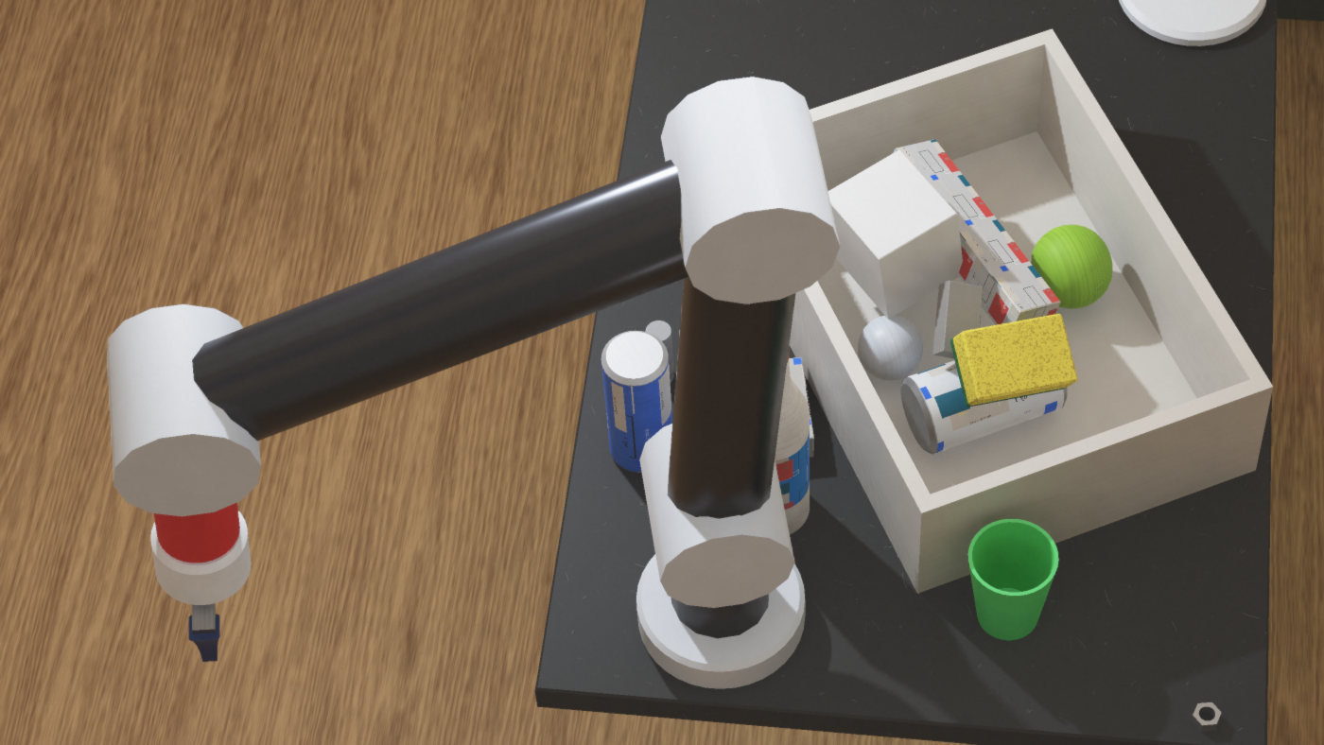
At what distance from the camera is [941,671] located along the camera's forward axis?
8.245 ft

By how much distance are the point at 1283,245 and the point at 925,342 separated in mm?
1189

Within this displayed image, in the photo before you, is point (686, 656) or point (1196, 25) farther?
point (1196, 25)

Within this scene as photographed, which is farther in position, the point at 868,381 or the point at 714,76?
the point at 714,76

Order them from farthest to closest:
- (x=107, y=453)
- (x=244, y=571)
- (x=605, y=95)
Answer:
1. (x=605, y=95)
2. (x=107, y=453)
3. (x=244, y=571)

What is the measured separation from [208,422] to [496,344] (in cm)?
20.5

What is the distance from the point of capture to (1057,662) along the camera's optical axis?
251.4 cm

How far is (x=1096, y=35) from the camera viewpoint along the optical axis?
2.876 meters

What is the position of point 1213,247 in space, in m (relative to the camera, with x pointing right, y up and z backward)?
(0.470, 0.107, -2.737)

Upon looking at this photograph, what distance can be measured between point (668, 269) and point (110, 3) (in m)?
2.105

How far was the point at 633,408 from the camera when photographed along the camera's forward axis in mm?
2548

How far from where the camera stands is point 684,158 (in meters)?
2.084

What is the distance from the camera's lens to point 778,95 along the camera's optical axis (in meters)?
2.094

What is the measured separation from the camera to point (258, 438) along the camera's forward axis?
2.209 metres

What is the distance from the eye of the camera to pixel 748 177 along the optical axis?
2047mm

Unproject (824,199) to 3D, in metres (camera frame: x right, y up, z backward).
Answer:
(0.104, 0.112, -2.066)

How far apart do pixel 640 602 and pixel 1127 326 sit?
49.2 centimetres
